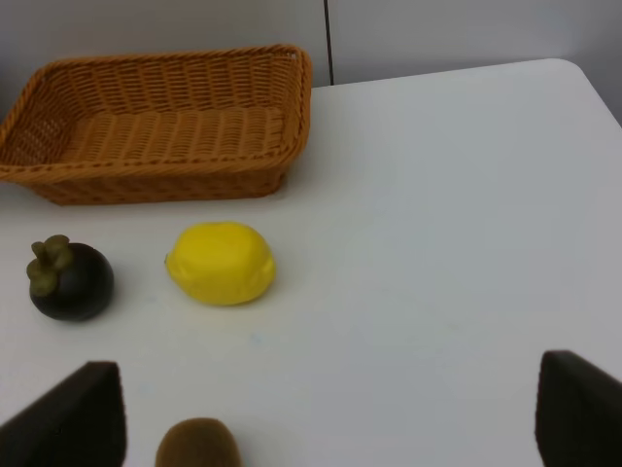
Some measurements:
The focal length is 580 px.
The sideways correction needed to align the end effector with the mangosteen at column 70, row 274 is 182 millimeters left.
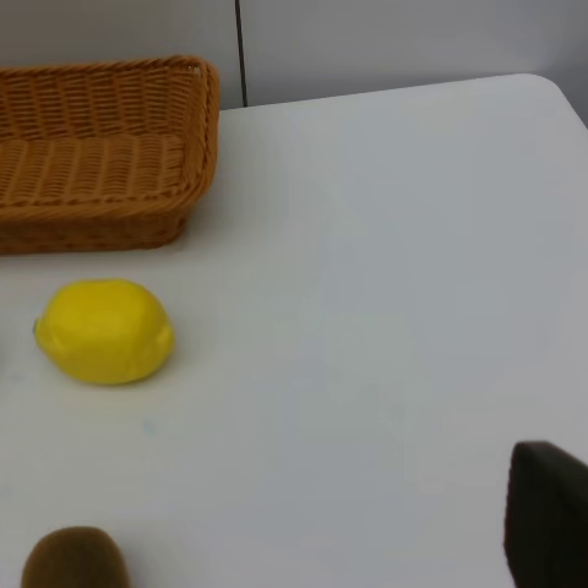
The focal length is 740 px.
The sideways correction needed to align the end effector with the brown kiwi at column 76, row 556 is 71 millimeters left.
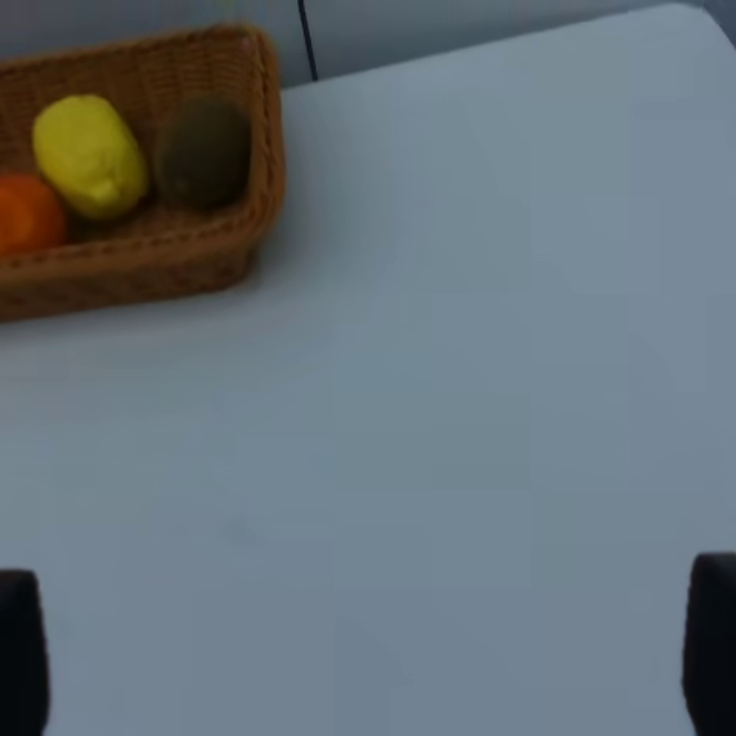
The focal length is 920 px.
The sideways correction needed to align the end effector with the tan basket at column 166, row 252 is 88 millimeters left.
